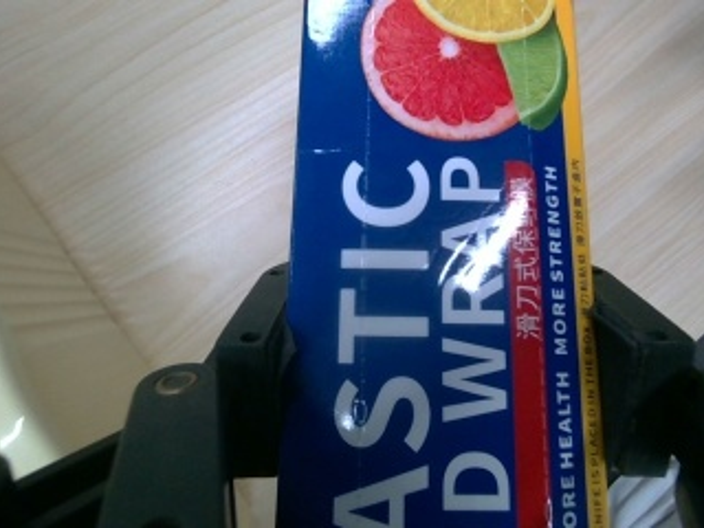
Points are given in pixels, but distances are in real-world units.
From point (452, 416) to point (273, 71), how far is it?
0.885ft

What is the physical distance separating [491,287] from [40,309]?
0.611 ft

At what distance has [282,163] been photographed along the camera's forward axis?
0.296 metres

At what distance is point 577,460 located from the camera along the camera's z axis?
0.249ft

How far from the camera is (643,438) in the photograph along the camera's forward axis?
0.237ft

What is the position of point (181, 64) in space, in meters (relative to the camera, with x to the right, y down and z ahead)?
(-0.100, -0.118, 0.289)

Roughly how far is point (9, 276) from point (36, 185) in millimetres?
108

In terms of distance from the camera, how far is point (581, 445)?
0.077 metres

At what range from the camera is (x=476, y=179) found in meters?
0.087

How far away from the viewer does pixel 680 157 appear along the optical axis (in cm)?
33.6

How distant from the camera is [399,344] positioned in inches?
3.18

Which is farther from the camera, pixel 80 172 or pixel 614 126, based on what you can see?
pixel 614 126

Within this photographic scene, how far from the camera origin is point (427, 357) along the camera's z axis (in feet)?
0.263

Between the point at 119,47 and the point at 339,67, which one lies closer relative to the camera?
the point at 339,67

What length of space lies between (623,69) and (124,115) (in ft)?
1.103

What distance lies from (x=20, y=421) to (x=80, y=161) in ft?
0.622

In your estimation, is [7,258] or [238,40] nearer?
[7,258]

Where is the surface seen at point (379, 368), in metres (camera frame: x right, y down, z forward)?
(0.005, 0.018, 0.080)

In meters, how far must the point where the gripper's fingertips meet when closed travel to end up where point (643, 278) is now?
0.290

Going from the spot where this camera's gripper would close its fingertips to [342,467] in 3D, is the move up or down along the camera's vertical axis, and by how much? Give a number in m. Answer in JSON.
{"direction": "down", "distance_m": 0.025}

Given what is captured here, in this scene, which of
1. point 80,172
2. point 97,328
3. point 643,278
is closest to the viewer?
point 97,328

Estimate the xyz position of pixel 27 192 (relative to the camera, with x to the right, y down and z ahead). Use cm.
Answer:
(-17.9, -4.0, 27.5)

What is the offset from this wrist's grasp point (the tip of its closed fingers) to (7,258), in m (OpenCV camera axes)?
(-0.153, -0.010, 0.084)

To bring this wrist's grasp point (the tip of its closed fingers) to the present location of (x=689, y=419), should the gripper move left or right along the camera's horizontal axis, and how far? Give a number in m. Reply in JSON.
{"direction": "right", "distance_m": 0.033}

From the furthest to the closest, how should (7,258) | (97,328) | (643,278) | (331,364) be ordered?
(643,278)
(97,328)
(7,258)
(331,364)

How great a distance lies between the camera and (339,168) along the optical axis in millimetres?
88

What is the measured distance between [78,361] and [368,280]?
164 mm
